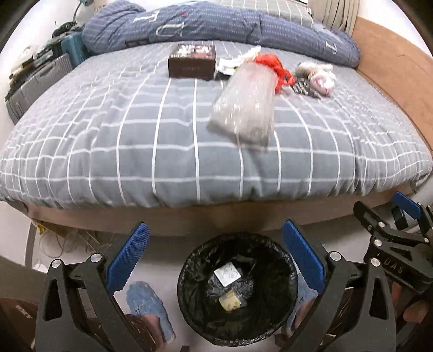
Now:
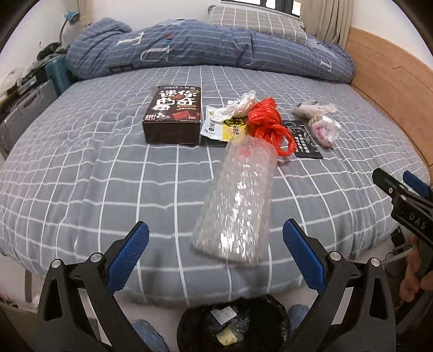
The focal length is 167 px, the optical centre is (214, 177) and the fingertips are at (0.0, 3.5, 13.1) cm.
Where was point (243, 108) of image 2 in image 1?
[251, 58]
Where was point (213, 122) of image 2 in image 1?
[225, 67]
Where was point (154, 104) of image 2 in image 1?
[176, 51]
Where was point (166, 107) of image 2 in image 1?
[188, 52]
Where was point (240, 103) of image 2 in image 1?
[248, 55]
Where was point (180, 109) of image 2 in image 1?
[199, 52]
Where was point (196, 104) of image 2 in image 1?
[212, 53]
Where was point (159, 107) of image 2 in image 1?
[181, 52]
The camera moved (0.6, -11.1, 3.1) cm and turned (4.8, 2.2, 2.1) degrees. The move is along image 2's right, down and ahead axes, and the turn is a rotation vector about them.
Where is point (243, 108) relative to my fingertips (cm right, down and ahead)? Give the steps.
In image 1: (251, 58)
Lens distortion: too large to triangulate
Estimated depth ≈ 27.9 cm
Right of the camera ≈ 5.3 cm
Down from the camera ≈ -12.4 cm
Offset = (right, down, depth) - fingertips = (5.3, -12.4, 27.9) - (0.0, 3.5, 13.1) = (5.3, -15.9, 14.8) cm
Would the fingertips close on that exact spot? no
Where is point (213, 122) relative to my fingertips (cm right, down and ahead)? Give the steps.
In image 1: (225, 67)
Lens distortion: too large to triangulate
Estimated depth ≈ 29.0 cm
Right of the camera ≈ -0.3 cm
Down from the camera ≈ -10.1 cm
Offset = (right, down, depth) - fingertips = (-0.3, -10.1, 29.0) - (0.0, 3.5, 13.1) = (-0.3, -13.6, 15.9) cm
Would the fingertips close on that exact spot? no
